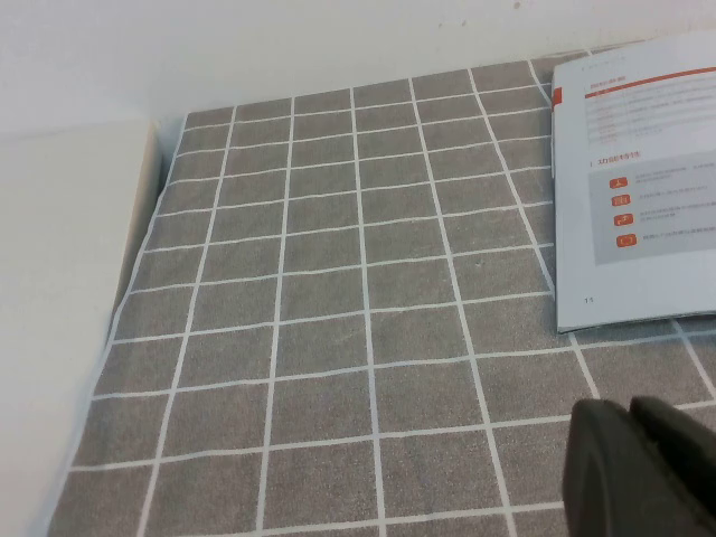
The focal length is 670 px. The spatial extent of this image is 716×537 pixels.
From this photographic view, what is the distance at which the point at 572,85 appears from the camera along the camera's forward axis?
20.09 inches

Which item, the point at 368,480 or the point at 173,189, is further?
the point at 173,189

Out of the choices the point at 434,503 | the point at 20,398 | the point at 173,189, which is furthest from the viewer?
the point at 173,189

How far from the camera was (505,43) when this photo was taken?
0.59 metres

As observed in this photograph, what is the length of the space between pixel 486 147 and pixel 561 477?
0.926 ft

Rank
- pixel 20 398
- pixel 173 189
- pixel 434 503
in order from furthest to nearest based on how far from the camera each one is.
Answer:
pixel 173 189 → pixel 20 398 → pixel 434 503

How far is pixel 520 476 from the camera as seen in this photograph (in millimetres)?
290

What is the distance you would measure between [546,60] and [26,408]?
49.5 centimetres

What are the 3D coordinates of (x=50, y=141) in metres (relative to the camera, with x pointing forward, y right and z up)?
(0.603, -0.268, 0.120)

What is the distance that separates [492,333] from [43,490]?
23.1 cm

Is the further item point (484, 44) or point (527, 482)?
point (484, 44)

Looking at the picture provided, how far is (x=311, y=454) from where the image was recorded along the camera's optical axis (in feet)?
1.02

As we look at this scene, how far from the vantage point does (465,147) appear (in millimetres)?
507

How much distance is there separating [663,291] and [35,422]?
1.077 ft

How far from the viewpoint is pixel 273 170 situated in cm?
51.4

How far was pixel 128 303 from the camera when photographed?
0.41 m

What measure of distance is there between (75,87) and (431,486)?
1.562ft

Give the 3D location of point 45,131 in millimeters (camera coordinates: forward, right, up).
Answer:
(612, -277, 131)

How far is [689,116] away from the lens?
430mm

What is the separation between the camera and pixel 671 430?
0.10 metres

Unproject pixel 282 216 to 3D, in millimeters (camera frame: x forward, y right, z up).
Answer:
(464, -49, 42)

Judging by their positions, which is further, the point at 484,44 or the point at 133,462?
the point at 484,44

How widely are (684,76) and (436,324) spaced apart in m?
0.26
